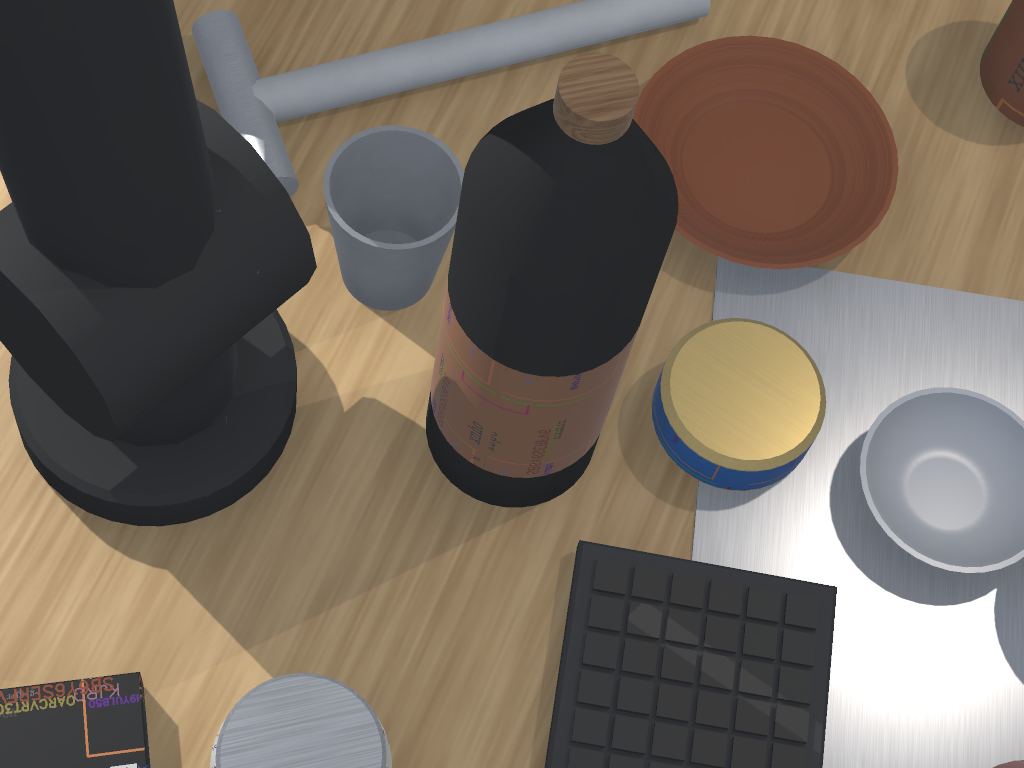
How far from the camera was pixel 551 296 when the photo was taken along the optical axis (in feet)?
2.458

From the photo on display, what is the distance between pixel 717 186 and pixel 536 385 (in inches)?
10.39

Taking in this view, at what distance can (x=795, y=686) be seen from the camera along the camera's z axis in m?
0.910

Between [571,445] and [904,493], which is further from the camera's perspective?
[904,493]

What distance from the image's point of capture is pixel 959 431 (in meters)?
0.988

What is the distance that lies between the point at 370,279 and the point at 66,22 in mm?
332

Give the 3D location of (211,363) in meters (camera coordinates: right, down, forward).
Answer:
(-0.137, -0.009, 0.865)

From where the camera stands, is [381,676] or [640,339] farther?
[640,339]

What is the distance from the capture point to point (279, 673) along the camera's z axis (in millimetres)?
906

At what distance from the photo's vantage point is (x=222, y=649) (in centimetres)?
90.8

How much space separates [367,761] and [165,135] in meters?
0.271

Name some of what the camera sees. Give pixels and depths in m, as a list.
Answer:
- can [738,404]: 0.951 m
- hammer [403,63]: 1.031 m

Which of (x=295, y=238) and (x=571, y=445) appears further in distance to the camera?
(x=571, y=445)

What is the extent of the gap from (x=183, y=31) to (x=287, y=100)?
0.280ft

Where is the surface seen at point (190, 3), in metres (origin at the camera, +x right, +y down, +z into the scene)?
(-0.180, -0.213, 1.063)

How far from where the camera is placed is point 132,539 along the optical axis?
92.7cm

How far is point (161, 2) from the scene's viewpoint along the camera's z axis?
67.7 cm

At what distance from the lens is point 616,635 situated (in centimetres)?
91.5
